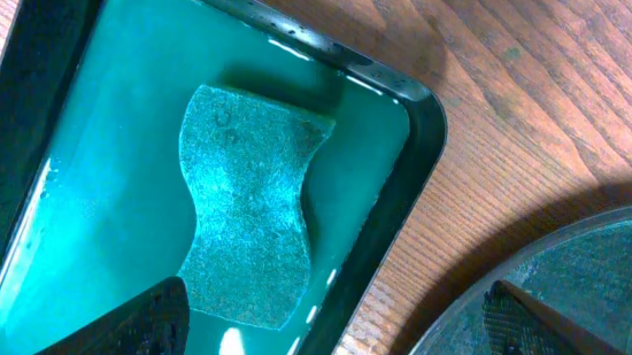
Question: The spot at (594, 103) — depth?
(A) 4 cm
(B) 9 cm
(C) 20 cm
Answer: C

Question: The spot at (571, 110) — depth?
(A) 6 cm
(B) 11 cm
(C) 21 cm
Answer: C

Question: The spot at (613, 168) — depth?
(A) 39 cm
(B) 21 cm
(C) 12 cm
(D) 71 cm
Answer: B

Question: The spot at (326, 287) — depth?
(A) 22 cm
(B) 66 cm
(C) 38 cm
(D) 13 cm
Answer: A

Question: The spot at (130, 155) — depth?
(A) 30 cm
(B) 21 cm
Answer: B

Question: The spot at (379, 89) — depth?
(A) 20 cm
(B) 12 cm
Answer: A

Question: What's the depth of the spot at (631, 288) in this frame?
(A) 40 cm
(B) 73 cm
(C) 22 cm
Answer: C

Question: What is the distance between the spot at (379, 89) and the spot at (571, 110), measured point to point?
(A) 11 cm
(B) 17 cm
Answer: A

